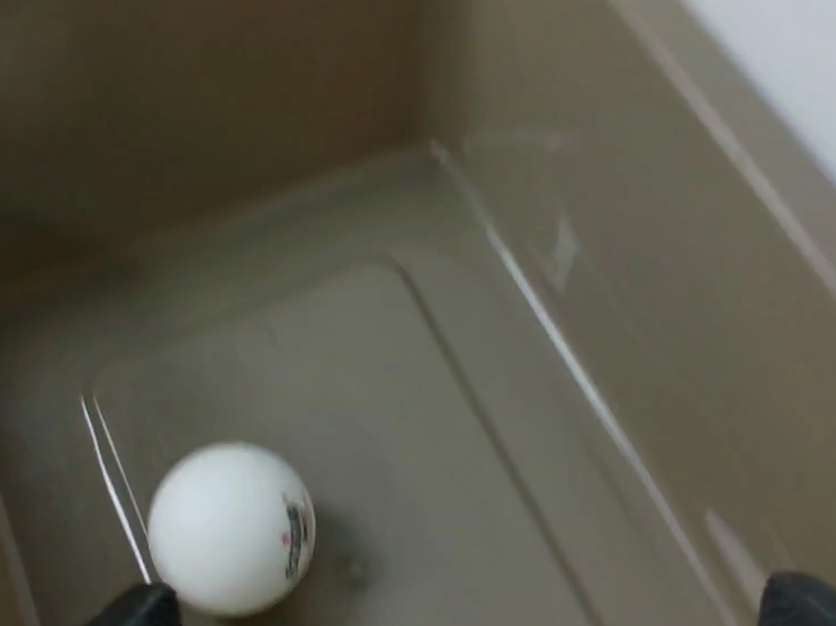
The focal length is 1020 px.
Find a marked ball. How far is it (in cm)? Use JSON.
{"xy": [231, 527], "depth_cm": 23.1}
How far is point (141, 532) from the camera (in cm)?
26.7
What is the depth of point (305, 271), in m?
0.308
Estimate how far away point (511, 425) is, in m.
0.290
